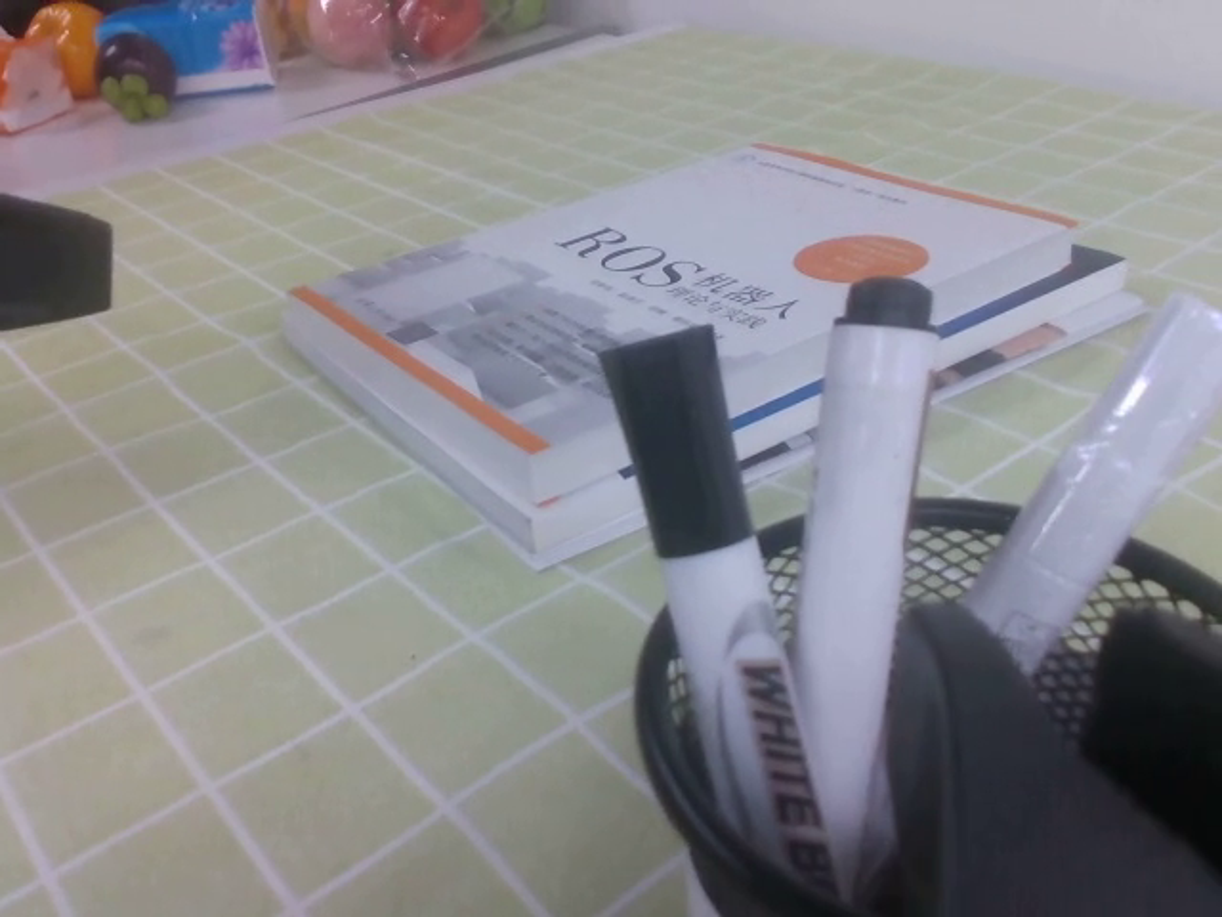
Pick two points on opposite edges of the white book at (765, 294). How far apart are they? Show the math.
True size ≈ 27.5 cm
Endpoints: (393, 411), (1036, 210)
Apparent size = √((1036 − 393)² + (411 − 210)²) = 674 px
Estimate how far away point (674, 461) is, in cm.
16.1
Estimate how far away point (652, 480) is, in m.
0.162
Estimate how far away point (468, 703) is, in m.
0.306
